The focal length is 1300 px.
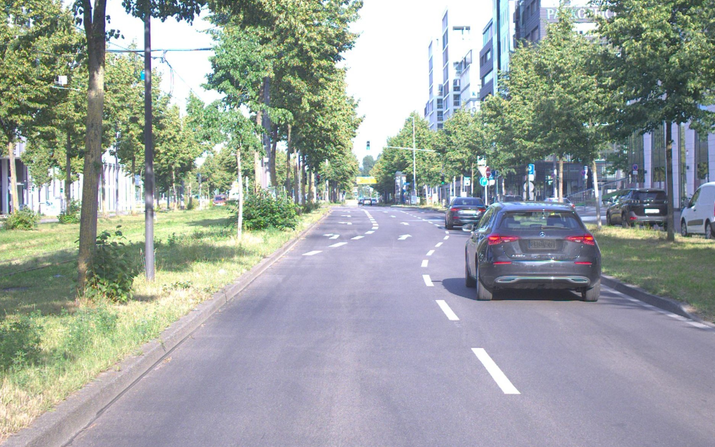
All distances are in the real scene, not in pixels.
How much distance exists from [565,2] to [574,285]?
38.9m

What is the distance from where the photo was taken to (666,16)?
33578 millimetres

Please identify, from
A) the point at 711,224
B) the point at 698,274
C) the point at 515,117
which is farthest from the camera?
the point at 515,117

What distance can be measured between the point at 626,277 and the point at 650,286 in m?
1.70

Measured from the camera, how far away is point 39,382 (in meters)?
9.15

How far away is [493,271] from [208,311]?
486 centimetres

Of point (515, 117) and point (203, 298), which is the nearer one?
point (203, 298)

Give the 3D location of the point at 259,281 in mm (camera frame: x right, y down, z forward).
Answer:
(-1657, 982, 22074)

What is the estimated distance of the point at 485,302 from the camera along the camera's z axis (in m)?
18.5

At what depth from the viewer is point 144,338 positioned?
39.2ft

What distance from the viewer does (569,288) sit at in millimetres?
18104

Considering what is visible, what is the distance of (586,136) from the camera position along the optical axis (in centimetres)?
4556

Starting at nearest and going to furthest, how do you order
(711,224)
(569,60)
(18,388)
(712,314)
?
1. (18,388)
2. (712,314)
3. (711,224)
4. (569,60)

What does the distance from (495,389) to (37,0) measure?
48.0m

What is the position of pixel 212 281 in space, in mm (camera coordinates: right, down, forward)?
(-2180, 868, 19571)

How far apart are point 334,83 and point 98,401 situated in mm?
45860

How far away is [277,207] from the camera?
45.0 m

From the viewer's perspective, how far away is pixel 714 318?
16218 millimetres

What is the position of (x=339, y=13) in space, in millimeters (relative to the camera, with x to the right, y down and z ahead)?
(-606, -7056, 44168)

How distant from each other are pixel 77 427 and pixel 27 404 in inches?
19.0

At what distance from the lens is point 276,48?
43.1 metres

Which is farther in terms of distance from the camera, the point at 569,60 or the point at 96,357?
the point at 569,60

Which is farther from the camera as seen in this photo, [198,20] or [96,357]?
[198,20]
